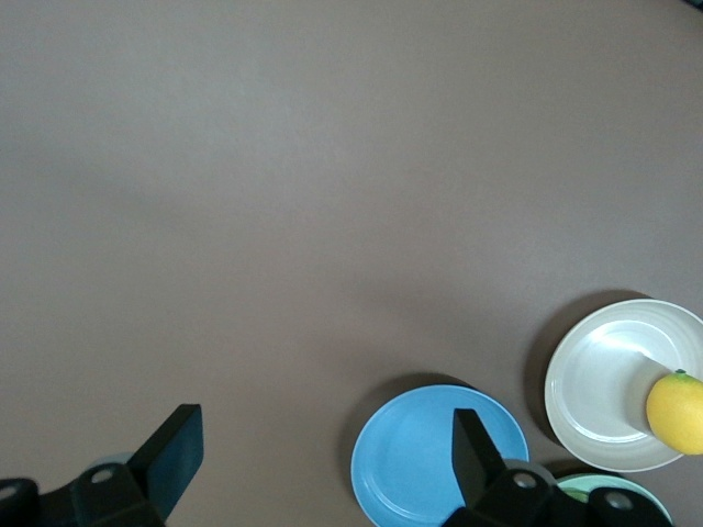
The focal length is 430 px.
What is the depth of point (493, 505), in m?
0.094
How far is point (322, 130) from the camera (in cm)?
44.0
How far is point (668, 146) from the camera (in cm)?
44.5
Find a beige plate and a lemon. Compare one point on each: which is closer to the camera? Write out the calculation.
Beige plate: pixel (604, 384), depth: about 47.2 cm
Lemon: pixel (676, 412), depth: about 42.7 cm
Depths: 42.7 < 47.2
Answer: lemon
